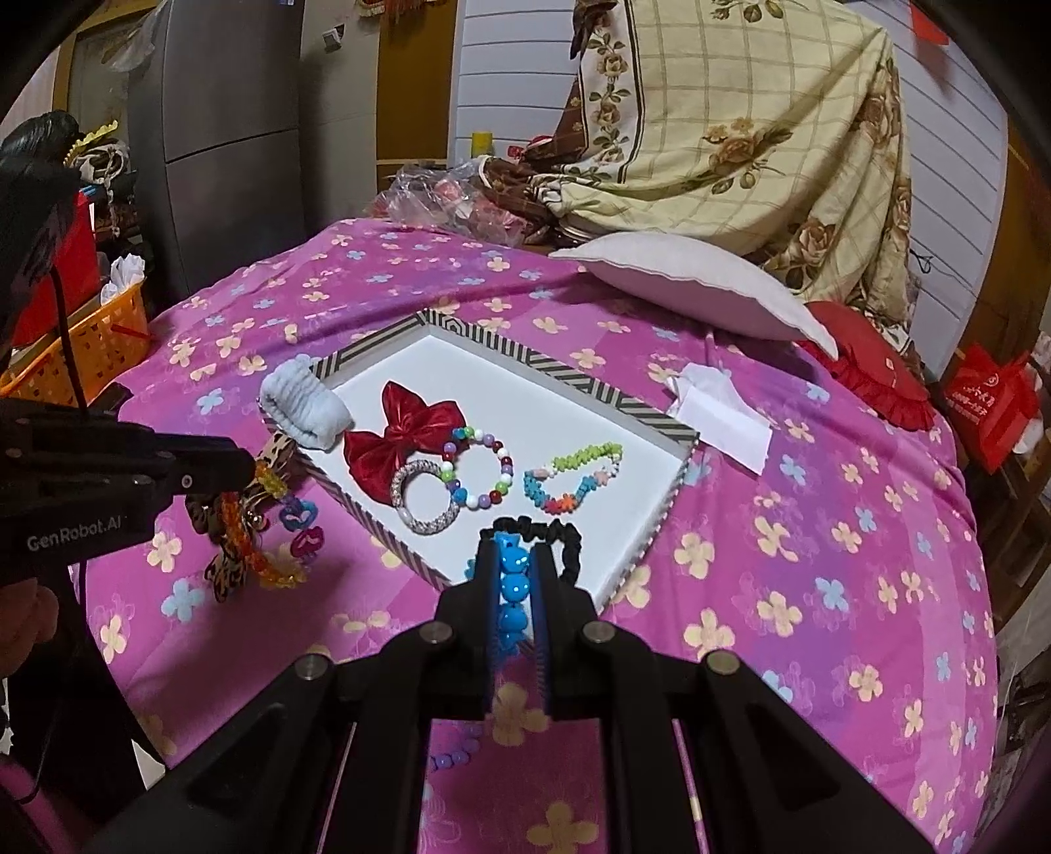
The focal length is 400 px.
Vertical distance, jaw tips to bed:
12.5 cm
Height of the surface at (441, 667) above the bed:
16.0 cm
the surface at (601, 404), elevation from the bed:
1.8 cm
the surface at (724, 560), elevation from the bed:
0.0 cm
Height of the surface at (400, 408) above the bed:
2.9 cm
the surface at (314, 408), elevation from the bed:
3.2 cm
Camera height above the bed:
24.3 cm
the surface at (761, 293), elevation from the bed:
10.6 cm
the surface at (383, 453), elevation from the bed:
1.6 cm
